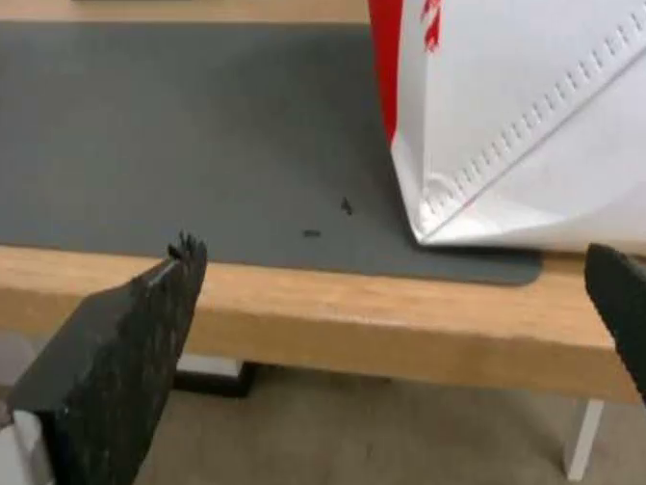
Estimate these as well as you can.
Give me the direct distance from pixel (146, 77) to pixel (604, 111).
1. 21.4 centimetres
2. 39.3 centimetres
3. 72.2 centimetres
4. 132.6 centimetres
2
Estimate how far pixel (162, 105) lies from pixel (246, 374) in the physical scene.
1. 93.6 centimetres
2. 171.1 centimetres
1
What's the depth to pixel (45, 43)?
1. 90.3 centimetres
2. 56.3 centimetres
2
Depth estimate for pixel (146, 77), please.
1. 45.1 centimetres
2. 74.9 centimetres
1
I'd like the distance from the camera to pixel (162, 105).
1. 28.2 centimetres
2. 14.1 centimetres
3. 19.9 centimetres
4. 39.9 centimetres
4
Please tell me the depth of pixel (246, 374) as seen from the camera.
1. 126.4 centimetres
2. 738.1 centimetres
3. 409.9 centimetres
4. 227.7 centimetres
1
